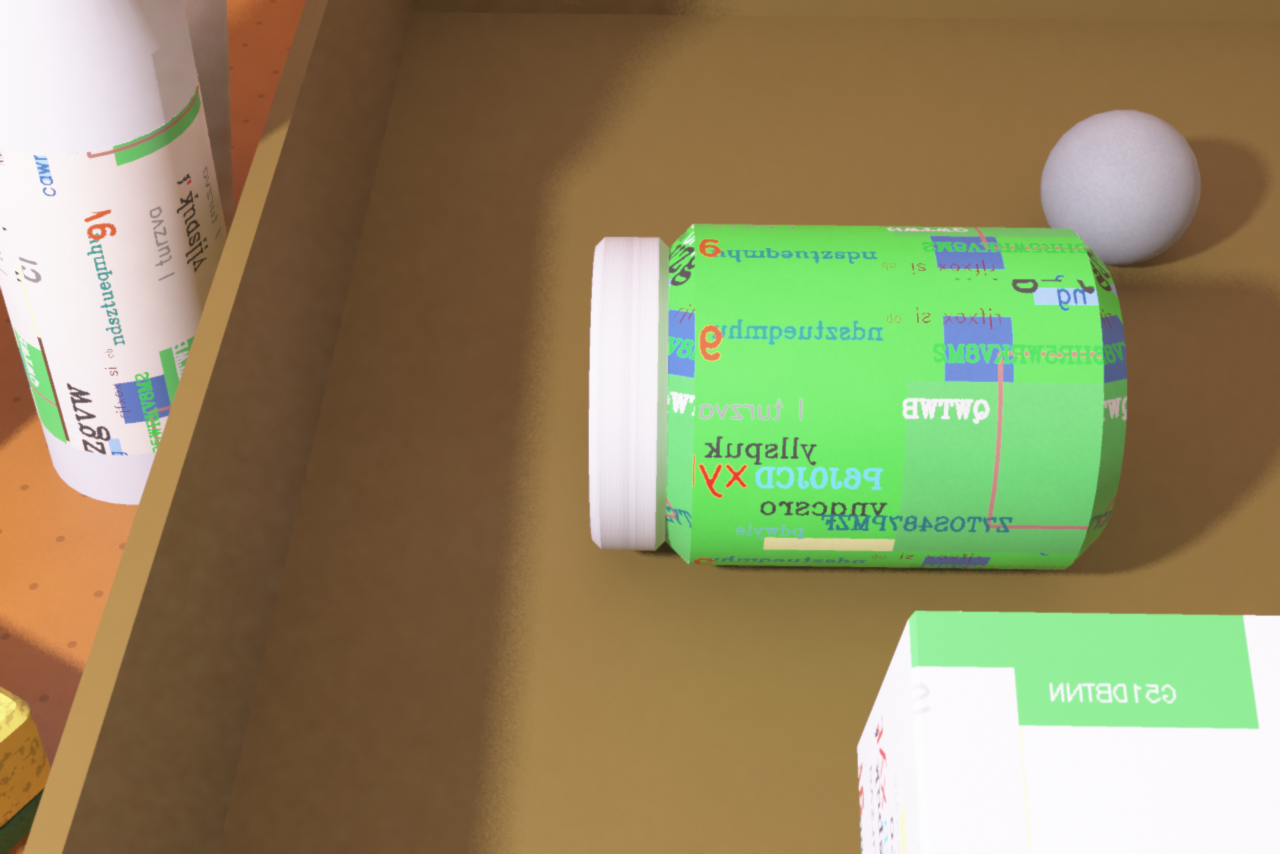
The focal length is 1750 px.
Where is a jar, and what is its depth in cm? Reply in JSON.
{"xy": [855, 396], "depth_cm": 33.0}
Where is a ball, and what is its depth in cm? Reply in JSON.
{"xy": [1122, 185], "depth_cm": 43.4}
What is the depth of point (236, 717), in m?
0.34
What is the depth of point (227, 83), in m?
0.45
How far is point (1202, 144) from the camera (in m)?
0.51
